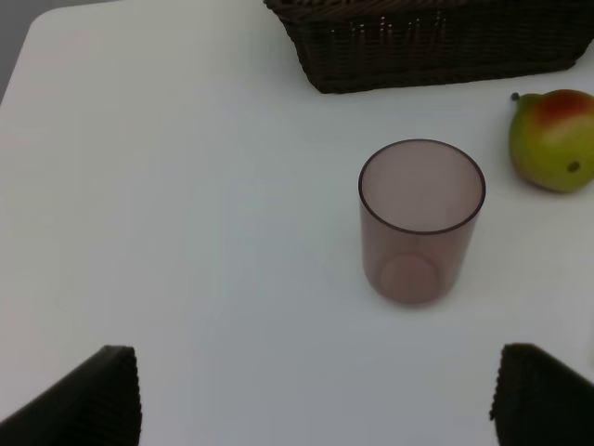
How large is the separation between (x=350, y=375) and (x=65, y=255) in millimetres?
218

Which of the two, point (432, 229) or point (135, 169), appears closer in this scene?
point (432, 229)

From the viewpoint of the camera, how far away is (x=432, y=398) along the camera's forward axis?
0.320m

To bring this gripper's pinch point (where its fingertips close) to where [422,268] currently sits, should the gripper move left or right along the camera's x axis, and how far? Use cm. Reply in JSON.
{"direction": "right", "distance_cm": 6.2}

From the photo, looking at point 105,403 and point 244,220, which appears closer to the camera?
point 105,403

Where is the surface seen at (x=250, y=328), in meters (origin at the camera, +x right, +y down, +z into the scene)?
(-0.033, 0.065, 0.358)

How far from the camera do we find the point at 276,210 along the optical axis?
411 millimetres

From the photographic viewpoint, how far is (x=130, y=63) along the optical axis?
1.698 ft

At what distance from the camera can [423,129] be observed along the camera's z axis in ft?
1.444

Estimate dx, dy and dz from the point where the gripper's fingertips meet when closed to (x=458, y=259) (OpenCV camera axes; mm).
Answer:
(83, -12, 190)

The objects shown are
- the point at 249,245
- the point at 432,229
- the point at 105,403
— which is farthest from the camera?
the point at 249,245

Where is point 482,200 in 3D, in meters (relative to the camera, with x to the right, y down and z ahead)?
(0.091, -0.013, 0.285)

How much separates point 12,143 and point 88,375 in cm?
42.2

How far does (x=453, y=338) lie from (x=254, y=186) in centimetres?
18.2

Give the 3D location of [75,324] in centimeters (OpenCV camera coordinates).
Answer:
(-14.7, 6.4, 37.0)

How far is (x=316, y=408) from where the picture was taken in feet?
1.062

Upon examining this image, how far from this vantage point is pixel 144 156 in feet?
1.484

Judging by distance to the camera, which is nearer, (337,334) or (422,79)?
(337,334)

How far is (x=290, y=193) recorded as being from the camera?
41.8 cm

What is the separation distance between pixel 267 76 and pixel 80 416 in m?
0.434

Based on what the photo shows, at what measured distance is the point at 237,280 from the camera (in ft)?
1.245

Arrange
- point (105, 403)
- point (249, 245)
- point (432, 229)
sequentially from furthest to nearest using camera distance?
point (249, 245), point (432, 229), point (105, 403)

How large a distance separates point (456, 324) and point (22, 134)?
37.4 centimetres

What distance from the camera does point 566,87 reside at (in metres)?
0.444

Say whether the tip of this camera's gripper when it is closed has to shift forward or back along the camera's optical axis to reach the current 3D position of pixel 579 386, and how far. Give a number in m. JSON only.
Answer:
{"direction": "back", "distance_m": 0.025}

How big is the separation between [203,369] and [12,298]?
0.146 m

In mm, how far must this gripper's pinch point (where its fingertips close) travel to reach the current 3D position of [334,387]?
216
